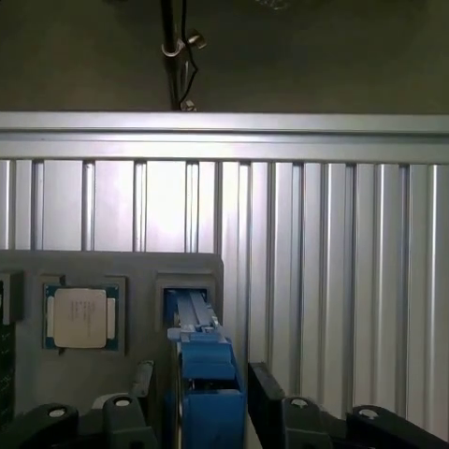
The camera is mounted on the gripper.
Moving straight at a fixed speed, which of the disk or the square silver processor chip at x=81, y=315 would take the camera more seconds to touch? the square silver processor chip
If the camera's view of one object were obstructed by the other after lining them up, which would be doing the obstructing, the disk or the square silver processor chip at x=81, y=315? the disk
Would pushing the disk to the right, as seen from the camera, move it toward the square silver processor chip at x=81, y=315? no
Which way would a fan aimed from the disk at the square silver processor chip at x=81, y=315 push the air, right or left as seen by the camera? left
